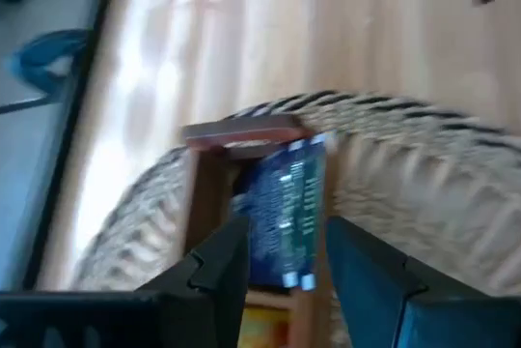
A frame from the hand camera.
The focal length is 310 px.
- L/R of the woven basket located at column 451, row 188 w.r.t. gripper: right
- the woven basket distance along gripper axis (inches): 2.4
